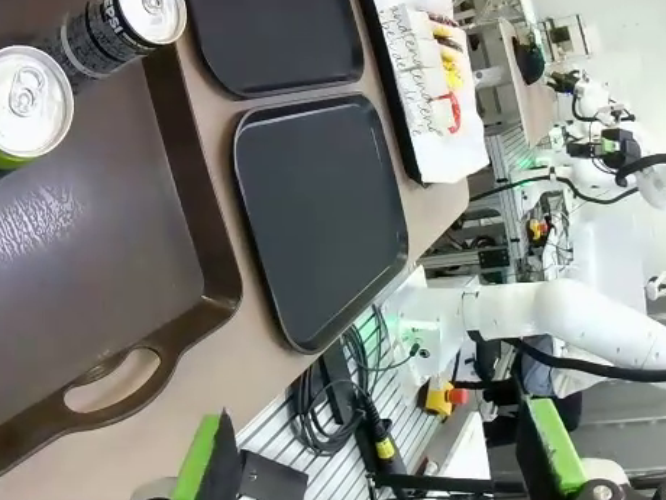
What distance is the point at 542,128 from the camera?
2402mm

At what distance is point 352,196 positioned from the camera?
674 mm

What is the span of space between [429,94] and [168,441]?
0.679 m

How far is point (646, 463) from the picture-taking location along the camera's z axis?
330.4cm

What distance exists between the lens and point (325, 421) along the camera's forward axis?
32.25 inches

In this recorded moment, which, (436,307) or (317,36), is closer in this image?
(317,36)

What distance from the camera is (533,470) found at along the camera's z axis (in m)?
0.124

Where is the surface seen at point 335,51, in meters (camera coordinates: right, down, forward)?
(0.002, -0.266, 0.672)

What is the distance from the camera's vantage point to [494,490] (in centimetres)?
68.7

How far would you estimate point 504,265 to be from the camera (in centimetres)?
252.0

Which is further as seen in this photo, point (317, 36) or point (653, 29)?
point (653, 29)

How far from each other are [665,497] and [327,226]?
539mm

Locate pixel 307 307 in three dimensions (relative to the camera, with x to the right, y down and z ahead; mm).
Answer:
(-28, 63, 567)

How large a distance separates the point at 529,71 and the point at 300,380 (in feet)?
6.538

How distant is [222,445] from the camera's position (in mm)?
143

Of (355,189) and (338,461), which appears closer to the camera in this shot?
(355,189)

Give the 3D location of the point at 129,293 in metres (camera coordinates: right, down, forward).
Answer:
(-0.152, 0.032, 0.371)

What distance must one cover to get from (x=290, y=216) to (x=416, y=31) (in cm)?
46.7

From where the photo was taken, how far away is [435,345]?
3.573 feet

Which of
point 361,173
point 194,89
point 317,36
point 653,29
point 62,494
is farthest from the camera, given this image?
point 653,29

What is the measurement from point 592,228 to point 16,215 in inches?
108.53

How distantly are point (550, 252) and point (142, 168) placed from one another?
2.473 metres

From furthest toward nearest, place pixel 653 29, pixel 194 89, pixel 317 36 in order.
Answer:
1. pixel 653 29
2. pixel 317 36
3. pixel 194 89
